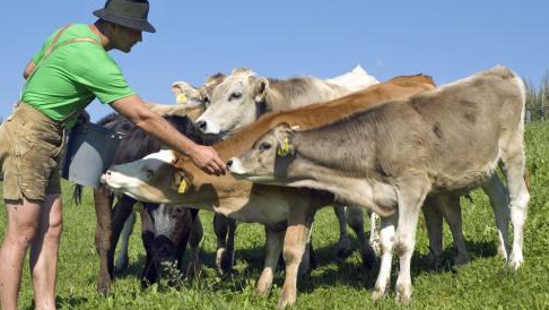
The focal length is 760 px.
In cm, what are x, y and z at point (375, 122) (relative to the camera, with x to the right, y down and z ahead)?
(101, -32, 768)

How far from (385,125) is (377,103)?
1.32 feet

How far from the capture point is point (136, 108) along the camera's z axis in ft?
19.7

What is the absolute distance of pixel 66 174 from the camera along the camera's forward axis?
6.83 metres

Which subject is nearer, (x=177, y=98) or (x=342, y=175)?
(x=342, y=175)

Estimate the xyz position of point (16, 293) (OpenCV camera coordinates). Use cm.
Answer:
(-206, 111, 601)

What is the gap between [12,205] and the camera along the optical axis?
5.94 meters

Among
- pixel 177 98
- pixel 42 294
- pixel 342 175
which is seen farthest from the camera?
pixel 177 98

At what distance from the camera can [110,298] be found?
6.33 meters

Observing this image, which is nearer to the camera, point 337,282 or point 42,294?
point 42,294

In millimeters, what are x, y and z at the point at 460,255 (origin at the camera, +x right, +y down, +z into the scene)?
(2128, 1146, 8822)

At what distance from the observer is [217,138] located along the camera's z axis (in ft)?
34.0

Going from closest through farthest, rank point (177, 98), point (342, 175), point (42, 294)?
point (42, 294), point (342, 175), point (177, 98)

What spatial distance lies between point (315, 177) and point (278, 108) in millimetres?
3569

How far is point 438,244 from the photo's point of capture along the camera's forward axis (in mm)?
9160

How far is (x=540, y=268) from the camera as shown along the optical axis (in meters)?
7.70

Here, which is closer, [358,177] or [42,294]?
[42,294]

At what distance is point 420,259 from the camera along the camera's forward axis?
9395 mm

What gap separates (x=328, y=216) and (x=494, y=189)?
18.5ft

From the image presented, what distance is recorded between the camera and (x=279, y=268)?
10.0 metres

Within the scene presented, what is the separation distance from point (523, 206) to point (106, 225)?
186 inches

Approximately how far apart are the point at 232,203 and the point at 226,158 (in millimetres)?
495

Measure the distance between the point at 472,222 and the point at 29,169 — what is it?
7010 millimetres
